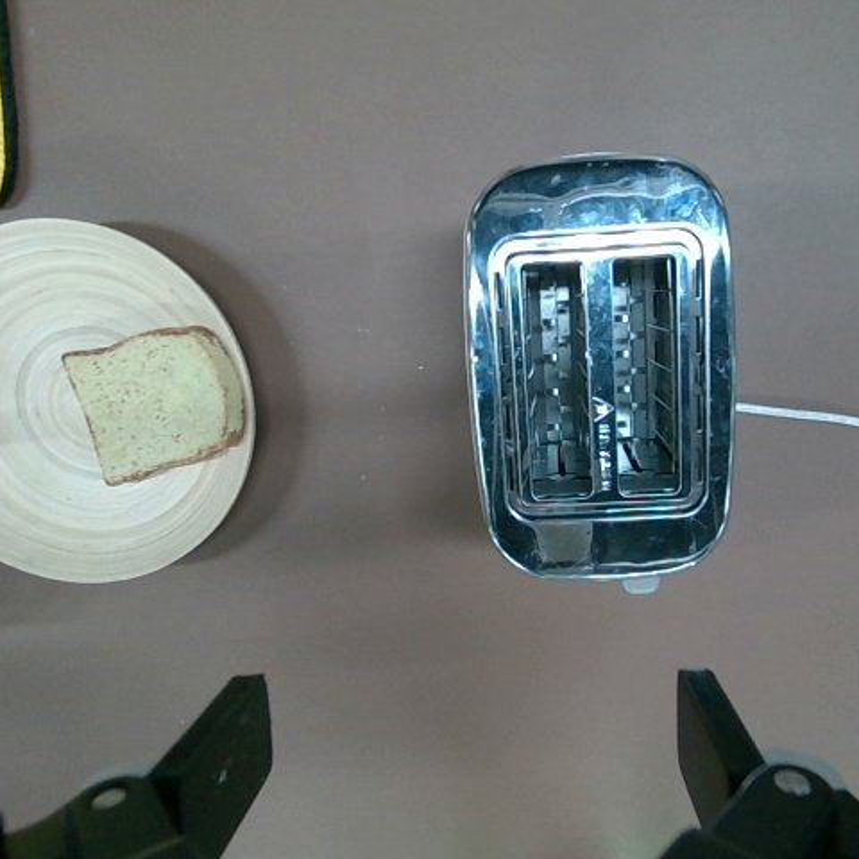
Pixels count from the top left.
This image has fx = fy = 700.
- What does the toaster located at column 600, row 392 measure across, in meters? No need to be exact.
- Just about 0.15 meters.
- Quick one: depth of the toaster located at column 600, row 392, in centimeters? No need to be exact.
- 41 centimeters from the camera.
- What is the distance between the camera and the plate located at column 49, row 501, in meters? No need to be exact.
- 0.61 meters or so.
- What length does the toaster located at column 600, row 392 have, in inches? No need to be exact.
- Roughly 10 inches at its longest.
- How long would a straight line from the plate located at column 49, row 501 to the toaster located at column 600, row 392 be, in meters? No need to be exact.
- They're about 0.51 meters apart.
